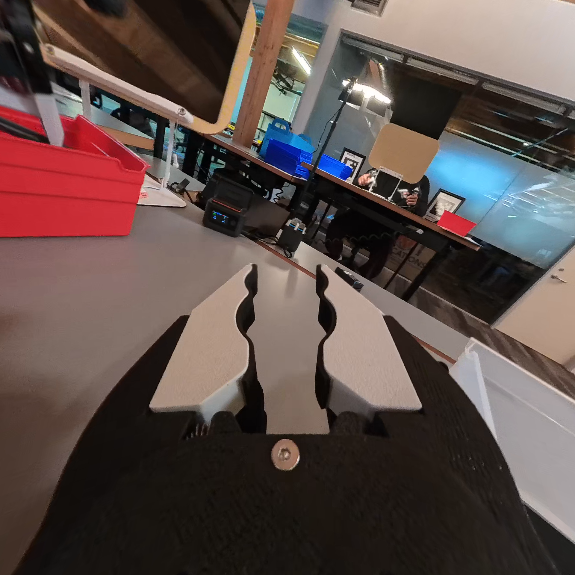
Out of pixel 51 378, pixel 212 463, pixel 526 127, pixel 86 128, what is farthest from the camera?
pixel 526 127

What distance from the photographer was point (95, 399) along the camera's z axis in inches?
6.36

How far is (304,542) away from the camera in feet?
0.130

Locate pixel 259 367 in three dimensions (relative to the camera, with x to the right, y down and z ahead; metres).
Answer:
(-0.028, 0.079, 0.239)

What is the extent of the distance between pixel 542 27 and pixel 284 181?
10.409 ft

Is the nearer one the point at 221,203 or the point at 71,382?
the point at 71,382

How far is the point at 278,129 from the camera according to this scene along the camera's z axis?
2.002 metres

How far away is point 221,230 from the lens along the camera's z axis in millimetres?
477

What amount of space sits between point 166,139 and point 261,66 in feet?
4.052

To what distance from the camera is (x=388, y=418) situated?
2.39 inches

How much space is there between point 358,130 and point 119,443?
4.178 metres

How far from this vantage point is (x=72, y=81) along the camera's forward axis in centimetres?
234.9

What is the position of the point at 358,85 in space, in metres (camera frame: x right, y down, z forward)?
(0.400, -1.145, 1.369)

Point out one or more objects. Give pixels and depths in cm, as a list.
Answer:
- red bin (62, 199): 25.6 cm
- lit display (224, 217): 46.5 cm
- white bin (513, 420): 23.5 cm
- grey table (93, 295): 23.1 cm

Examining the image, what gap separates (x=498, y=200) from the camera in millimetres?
2988

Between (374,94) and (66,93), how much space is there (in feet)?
4.723

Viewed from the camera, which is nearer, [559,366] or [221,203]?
[221,203]

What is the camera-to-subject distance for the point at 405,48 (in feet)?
9.523
